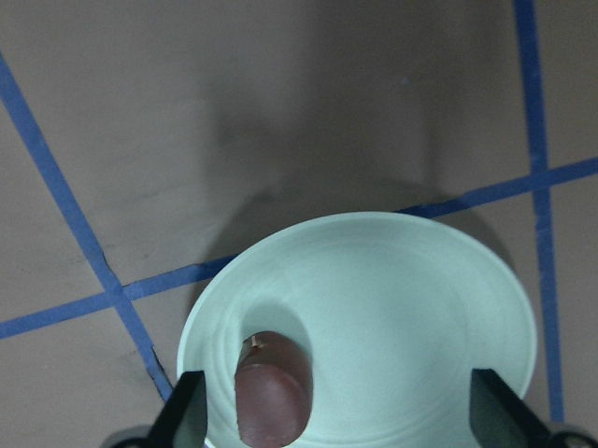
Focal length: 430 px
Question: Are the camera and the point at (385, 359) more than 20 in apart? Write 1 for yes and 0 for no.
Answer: 0

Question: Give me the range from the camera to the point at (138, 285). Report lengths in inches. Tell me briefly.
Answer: About 9 in from the camera.

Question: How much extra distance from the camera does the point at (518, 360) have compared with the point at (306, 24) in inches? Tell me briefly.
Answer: Approximately 2 in.

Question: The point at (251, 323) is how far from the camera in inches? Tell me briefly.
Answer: Looks like 9 in.

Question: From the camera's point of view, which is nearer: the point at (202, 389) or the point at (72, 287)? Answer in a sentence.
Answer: The closer one is the point at (202, 389).

